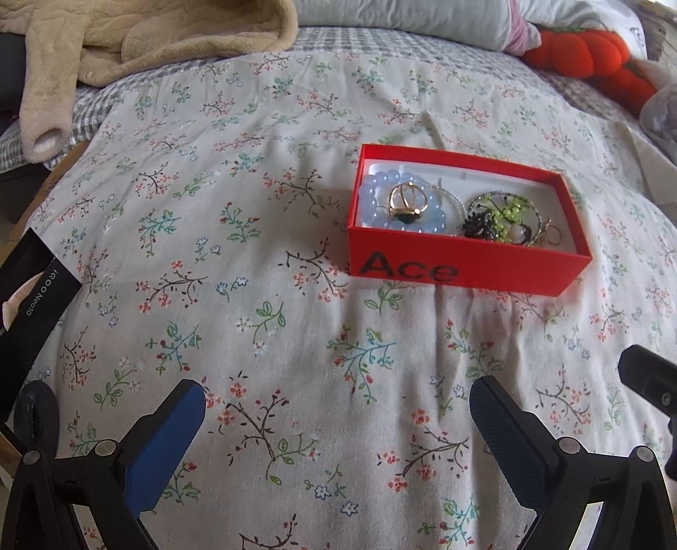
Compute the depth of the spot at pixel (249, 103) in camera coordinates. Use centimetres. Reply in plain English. Maybe 40 centimetres.
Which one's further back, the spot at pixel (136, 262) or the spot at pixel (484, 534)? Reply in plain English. I think the spot at pixel (136, 262).
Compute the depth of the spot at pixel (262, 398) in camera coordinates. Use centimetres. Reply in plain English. Approximately 18 centimetres.
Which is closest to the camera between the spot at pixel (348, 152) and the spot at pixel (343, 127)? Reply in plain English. The spot at pixel (348, 152) sits closer.
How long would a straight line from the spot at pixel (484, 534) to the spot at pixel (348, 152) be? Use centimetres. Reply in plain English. Roughly 35 centimetres.
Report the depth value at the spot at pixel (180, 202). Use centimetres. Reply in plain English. It's roughly 27 centimetres from the lens.
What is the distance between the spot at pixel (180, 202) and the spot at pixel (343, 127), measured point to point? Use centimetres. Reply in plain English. Roughly 22 centimetres.
